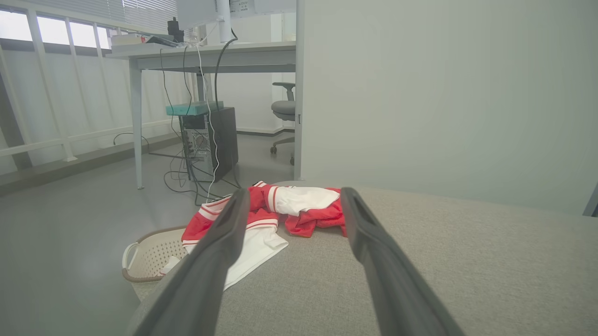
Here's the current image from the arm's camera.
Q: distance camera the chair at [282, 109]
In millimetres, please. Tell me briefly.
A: Along the camera's viewing axis, the chair at [282, 109] is 2047 mm out.
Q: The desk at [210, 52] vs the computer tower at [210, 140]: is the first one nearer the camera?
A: Yes
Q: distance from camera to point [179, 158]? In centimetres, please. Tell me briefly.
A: The z-distance from the camera to point [179, 158] is 205.2 cm.
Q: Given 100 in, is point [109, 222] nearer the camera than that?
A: Yes
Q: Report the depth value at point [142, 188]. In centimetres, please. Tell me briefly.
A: The range from the camera to point [142, 188] is 149.3 cm.
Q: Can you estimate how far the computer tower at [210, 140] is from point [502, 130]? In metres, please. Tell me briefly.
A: Measured point to point, point [502, 130] and the computer tower at [210, 140] are 1.393 m apart.
